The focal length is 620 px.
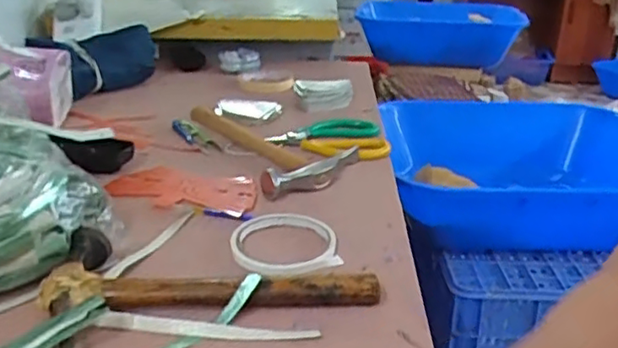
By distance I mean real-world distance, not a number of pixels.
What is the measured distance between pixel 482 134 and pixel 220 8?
689 millimetres

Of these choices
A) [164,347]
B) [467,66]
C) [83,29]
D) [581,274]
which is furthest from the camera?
[467,66]

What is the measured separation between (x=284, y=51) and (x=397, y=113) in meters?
0.378

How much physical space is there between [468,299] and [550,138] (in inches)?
20.77

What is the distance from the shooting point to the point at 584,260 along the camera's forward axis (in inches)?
46.72

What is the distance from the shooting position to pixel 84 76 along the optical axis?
2.933ft

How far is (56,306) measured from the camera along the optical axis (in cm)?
41.6

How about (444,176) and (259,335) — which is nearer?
(259,335)

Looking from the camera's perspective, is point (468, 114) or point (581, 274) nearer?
point (581, 274)

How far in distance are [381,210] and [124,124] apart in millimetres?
369

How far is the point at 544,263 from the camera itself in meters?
1.186

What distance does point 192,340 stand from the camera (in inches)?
16.42

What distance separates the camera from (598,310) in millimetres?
259

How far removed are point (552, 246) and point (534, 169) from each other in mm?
245

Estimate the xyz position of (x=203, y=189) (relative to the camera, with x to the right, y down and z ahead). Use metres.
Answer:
(-0.108, 0.016, 0.631)

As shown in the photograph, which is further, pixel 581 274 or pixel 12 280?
pixel 581 274

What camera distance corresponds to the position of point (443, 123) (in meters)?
1.476

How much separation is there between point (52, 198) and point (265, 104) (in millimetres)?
430

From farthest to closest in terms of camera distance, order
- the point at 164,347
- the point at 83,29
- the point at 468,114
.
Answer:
the point at 468,114 > the point at 83,29 > the point at 164,347

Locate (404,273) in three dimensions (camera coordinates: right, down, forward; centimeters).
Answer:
(7.7, 8.0, 50.2)

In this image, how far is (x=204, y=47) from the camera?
109.6cm

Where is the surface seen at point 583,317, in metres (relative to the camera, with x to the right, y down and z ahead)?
(0.115, 0.060, 0.260)

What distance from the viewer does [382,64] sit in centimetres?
212.5
